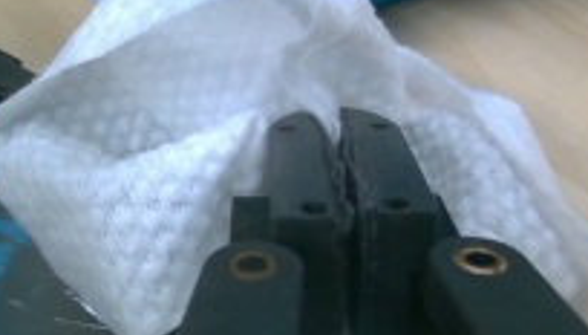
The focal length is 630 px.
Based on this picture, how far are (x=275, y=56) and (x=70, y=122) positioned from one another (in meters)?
0.034

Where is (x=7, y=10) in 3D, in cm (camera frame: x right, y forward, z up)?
(-10.1, 21.4, 5.6)

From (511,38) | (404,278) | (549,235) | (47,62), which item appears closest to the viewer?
(404,278)

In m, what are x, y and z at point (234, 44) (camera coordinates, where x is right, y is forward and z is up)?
(-0.009, 0.094, 0.019)

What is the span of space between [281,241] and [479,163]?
1.70 inches

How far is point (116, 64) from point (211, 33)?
0.051 feet

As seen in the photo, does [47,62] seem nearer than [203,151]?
No

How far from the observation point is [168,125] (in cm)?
9.5

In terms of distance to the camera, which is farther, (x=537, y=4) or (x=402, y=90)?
(x=537, y=4)

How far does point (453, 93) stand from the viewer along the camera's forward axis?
0.108 metres

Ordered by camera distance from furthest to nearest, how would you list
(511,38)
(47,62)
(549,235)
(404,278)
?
(47,62)
(511,38)
(549,235)
(404,278)

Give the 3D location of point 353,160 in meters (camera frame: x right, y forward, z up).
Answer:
(0.008, 0.085, 0.001)

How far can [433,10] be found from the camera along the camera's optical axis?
6.85 inches

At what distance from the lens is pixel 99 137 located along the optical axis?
0.097 metres

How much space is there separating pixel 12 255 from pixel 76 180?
0.051 m

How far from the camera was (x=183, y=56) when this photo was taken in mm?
94

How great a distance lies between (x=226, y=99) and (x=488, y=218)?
44 millimetres

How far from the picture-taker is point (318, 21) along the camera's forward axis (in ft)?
0.302

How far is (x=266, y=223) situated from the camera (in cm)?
7.8

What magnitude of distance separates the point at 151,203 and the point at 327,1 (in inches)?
1.53

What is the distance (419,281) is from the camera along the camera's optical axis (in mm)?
73

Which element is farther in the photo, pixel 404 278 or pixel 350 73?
pixel 350 73

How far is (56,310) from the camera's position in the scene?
113 mm
